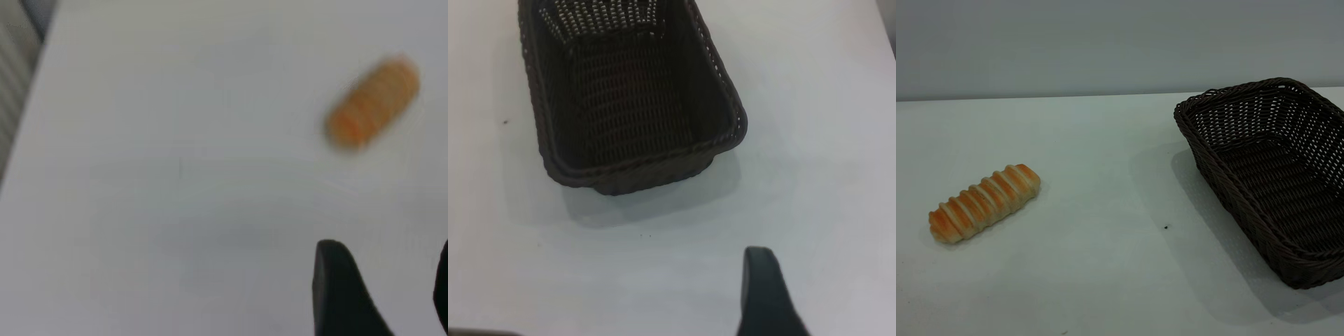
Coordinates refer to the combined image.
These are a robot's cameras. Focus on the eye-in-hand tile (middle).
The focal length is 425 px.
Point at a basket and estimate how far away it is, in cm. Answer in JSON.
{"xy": [624, 98], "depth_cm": 53.2}
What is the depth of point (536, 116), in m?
0.407
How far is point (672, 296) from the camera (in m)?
0.414
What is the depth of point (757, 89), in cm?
55.1
